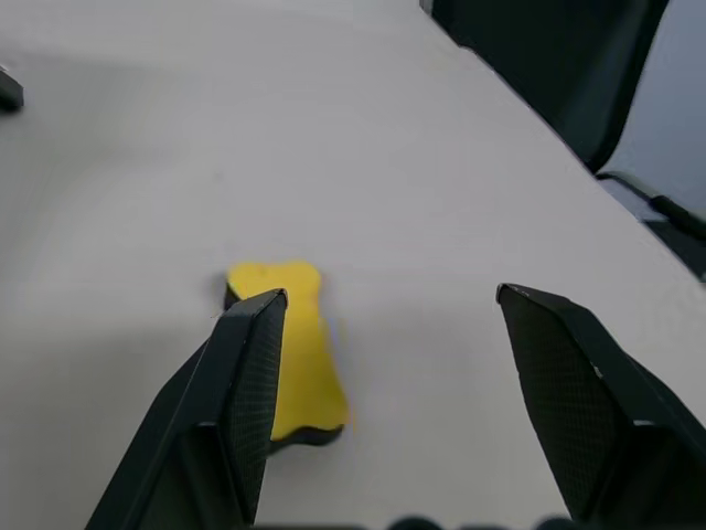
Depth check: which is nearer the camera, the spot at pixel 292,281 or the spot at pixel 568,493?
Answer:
Going with the spot at pixel 568,493.
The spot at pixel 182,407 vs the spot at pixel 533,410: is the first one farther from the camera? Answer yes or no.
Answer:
no
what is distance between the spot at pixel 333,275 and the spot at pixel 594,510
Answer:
Around 0.135 m.
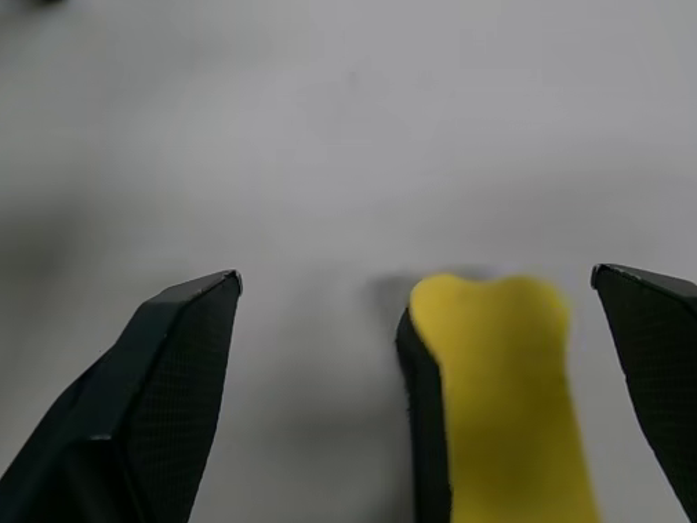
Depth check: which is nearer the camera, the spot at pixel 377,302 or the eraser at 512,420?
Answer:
Going with the eraser at 512,420.
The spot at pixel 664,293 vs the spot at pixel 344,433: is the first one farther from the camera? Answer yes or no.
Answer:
no
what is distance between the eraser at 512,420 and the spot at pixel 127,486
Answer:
Around 0.076 m.
